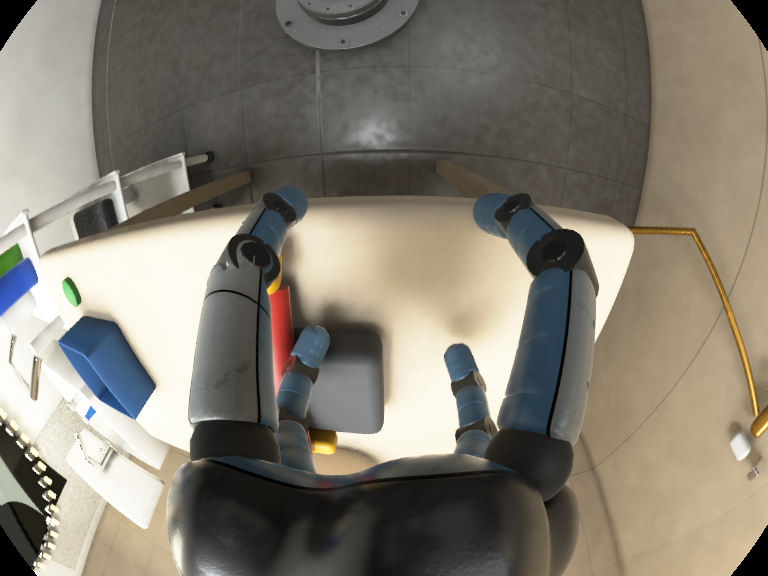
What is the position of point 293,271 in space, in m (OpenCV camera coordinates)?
(-0.058, -0.011, 0.167)

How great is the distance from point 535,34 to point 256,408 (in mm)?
1171

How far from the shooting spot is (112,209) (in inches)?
17.24

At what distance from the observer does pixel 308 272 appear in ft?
0.549

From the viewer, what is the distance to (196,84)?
0.667 meters

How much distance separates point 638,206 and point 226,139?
5.809 ft

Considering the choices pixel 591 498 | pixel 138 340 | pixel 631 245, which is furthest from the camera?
pixel 591 498

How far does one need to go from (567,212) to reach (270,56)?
103.6 centimetres

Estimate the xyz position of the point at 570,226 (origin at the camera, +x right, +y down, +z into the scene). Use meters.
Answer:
(0.121, -0.040, 0.145)

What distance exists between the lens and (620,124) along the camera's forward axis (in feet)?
2.142

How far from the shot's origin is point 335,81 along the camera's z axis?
2.311 feet

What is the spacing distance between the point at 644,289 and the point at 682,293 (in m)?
0.229

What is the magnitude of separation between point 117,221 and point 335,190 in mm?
723

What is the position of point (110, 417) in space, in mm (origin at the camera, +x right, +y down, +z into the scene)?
(-793, 376, 432)

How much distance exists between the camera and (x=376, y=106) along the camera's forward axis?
750 millimetres

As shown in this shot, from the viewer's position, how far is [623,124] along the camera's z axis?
64.9 centimetres

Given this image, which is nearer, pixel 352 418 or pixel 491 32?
pixel 352 418

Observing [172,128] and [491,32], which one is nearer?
[491,32]

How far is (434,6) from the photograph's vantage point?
0.536 meters

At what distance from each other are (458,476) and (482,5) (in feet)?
3.721

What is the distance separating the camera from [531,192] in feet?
2.827

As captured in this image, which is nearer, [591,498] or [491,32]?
[491,32]

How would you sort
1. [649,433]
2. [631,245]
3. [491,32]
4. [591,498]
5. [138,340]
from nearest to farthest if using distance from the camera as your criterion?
1. [631,245]
2. [138,340]
3. [491,32]
4. [649,433]
5. [591,498]
